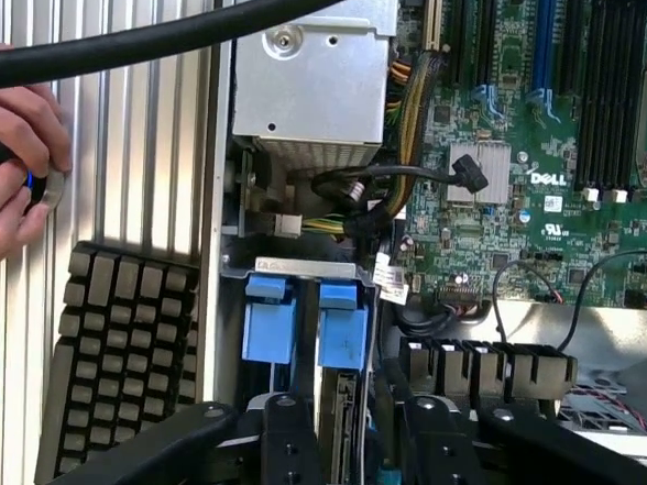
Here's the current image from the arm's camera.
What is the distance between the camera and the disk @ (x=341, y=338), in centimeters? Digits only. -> 19.3
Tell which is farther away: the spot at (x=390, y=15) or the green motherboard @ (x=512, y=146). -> green motherboard @ (x=512, y=146)
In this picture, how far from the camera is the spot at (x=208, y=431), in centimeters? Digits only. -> 9.4
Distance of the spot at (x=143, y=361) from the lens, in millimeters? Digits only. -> 320
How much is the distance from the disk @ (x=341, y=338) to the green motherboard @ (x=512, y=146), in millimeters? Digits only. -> 221
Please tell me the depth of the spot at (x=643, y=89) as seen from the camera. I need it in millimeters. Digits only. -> 324
